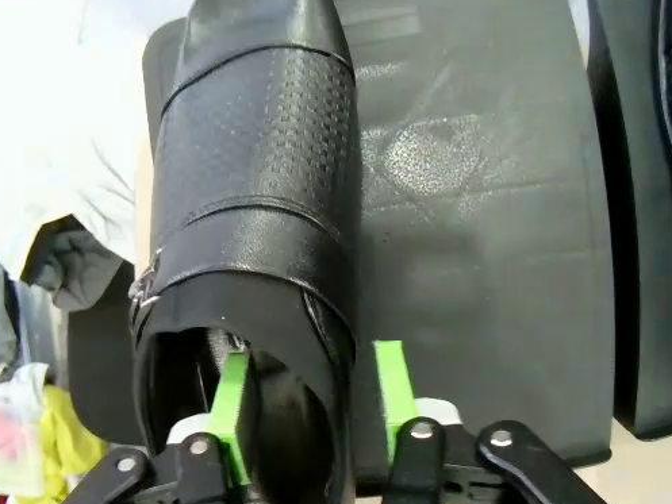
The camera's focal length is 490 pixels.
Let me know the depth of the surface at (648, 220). 20.0 cm.
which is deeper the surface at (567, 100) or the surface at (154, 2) The surface at (154, 2).
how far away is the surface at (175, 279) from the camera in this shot 14.0 cm.
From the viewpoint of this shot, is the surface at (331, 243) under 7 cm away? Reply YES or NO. NO.
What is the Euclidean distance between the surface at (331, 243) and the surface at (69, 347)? 92.2 cm.
